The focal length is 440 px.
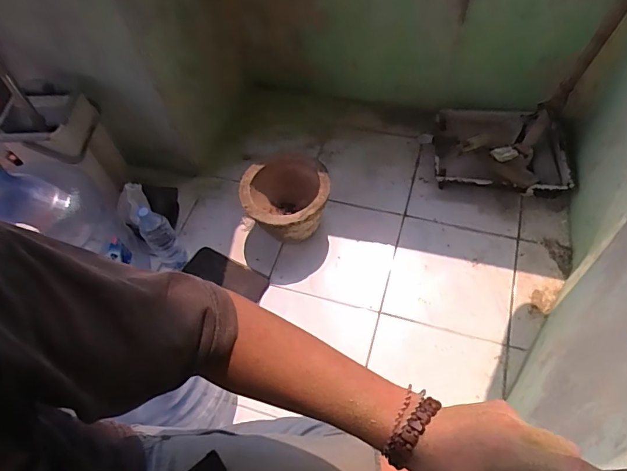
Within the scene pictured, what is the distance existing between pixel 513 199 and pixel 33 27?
51.14 inches

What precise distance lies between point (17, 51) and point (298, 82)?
80.3 cm

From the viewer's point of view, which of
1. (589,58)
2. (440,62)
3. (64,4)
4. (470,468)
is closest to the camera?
(470,468)

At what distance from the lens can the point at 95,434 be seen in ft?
1.468

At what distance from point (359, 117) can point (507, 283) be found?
2.284 feet

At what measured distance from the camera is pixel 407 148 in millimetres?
1368

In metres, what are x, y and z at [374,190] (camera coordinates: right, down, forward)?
(0.179, -0.133, 1.305)

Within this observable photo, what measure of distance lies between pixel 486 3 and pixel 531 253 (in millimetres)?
680

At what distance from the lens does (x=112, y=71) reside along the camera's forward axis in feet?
3.693

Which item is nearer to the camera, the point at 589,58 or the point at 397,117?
the point at 589,58

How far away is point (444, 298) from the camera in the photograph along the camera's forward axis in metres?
1.094

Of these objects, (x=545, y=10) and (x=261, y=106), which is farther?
(x=261, y=106)

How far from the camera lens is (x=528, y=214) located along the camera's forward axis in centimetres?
121.7

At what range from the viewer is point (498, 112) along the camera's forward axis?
133.9cm

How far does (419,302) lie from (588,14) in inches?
33.45

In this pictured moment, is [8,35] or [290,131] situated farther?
[290,131]

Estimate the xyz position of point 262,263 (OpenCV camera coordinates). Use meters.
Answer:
(-0.139, 0.077, 1.218)

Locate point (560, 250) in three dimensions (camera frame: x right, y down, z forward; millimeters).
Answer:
(636, 38, 1141)

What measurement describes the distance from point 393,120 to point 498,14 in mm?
404

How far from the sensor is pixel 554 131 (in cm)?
124.1

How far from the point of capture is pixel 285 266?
1179mm

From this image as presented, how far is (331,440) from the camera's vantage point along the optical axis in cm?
51.4

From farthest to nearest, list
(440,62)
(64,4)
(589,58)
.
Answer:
(440,62), (589,58), (64,4)
